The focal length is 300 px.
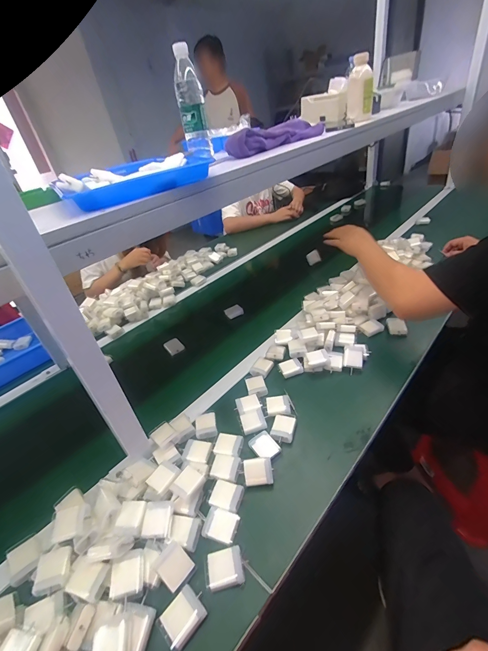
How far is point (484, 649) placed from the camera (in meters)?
0.343

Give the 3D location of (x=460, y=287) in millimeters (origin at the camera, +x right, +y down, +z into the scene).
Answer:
(507, -88, 713)

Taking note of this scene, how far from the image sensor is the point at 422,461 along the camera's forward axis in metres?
1.122

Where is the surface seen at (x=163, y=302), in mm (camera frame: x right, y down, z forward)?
(-281, -79, 1060)

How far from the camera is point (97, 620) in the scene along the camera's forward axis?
0.385 m

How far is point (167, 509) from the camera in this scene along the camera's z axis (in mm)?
477

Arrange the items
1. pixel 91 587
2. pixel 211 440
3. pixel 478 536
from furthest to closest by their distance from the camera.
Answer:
pixel 478 536 → pixel 211 440 → pixel 91 587

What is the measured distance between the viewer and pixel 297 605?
834mm

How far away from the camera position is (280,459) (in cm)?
54.9

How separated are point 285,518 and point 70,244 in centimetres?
51.9

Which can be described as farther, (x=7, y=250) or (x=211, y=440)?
(x=211, y=440)

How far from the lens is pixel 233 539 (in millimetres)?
454

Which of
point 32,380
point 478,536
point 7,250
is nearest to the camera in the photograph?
point 7,250

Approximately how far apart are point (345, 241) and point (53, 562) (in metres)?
0.965

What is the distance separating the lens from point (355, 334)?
765 mm

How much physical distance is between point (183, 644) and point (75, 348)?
1.290 feet

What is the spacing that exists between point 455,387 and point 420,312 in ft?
1.220

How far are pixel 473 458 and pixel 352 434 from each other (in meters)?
0.829

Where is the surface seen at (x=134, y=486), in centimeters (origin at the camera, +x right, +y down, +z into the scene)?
(-18.6, 27.5, 51.8)

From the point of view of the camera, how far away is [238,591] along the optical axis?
417 millimetres

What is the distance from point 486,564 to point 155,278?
1.445m

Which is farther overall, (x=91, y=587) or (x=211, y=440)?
(x=211, y=440)
